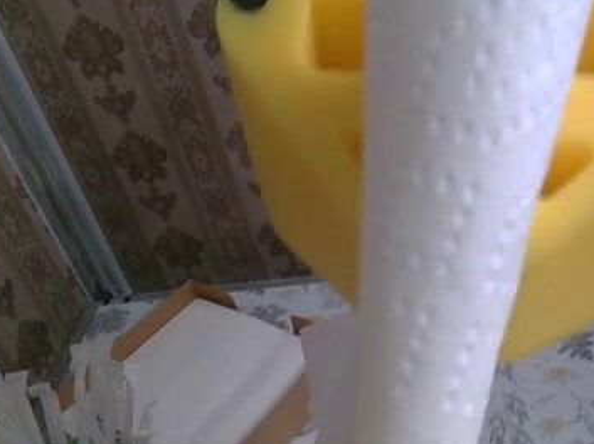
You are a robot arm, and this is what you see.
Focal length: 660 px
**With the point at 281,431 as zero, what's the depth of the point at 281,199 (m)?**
-0.498 m

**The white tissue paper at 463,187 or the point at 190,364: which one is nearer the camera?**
The white tissue paper at 463,187

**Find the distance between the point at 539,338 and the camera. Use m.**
0.060 m

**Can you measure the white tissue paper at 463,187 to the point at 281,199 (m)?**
0.040 m

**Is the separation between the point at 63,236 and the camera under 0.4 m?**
Nope

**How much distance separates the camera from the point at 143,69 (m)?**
0.719 m

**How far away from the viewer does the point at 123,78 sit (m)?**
0.728 m

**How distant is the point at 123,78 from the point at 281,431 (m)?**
0.412 m

